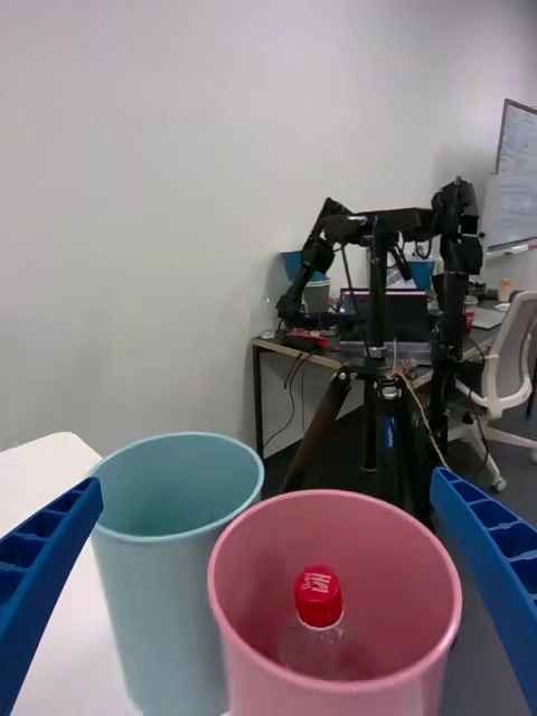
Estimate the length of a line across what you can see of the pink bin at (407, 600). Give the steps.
True size ≈ 15.2 cm
Opposite edges: (210, 603), (461, 603)
Size in the image = 461 − 210 = 251 px
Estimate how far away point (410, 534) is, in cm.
33.1
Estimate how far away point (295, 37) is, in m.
1.777
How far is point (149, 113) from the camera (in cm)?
145.4
